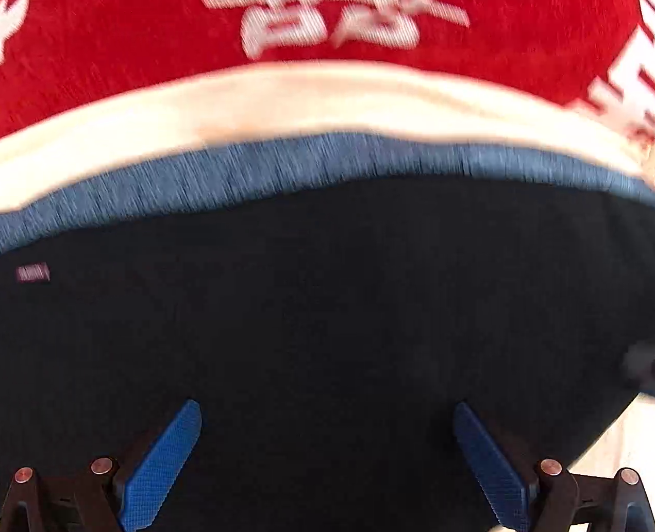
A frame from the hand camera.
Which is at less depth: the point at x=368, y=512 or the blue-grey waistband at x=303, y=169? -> The point at x=368, y=512
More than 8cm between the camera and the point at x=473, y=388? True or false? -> True
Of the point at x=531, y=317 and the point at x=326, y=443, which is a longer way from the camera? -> The point at x=531, y=317
